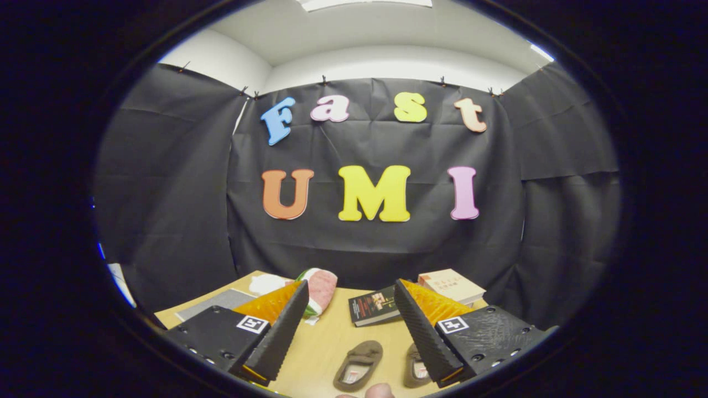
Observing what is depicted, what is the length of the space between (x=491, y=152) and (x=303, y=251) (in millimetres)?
1228

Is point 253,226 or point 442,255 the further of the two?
point 253,226

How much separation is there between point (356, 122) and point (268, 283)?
991mm

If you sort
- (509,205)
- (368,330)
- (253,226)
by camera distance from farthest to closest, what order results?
(253,226)
(509,205)
(368,330)

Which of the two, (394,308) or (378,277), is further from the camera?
(378,277)

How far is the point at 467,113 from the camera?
80.4 cm

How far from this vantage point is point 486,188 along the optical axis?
77.7cm

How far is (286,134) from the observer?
963mm

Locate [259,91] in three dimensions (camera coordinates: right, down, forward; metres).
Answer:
(-0.898, -1.139, 1.091)

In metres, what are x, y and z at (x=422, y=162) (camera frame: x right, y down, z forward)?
(0.317, -0.229, 0.838)

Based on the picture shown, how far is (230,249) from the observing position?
933mm

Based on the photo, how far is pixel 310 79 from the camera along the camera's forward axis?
997mm

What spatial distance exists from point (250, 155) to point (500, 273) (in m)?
1.79

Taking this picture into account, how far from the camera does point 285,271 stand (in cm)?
88.9

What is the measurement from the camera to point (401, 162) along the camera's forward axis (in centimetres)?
85.1

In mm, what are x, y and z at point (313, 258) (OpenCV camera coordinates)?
(-242, 342, 877)

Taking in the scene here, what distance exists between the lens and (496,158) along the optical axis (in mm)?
765

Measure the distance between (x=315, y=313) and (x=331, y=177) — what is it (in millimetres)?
716

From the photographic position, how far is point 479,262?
0.75 metres

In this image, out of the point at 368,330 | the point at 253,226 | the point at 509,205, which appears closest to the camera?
the point at 368,330

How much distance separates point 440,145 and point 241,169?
1201mm

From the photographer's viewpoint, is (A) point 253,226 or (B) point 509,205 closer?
(B) point 509,205

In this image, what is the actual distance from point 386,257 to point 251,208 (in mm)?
837
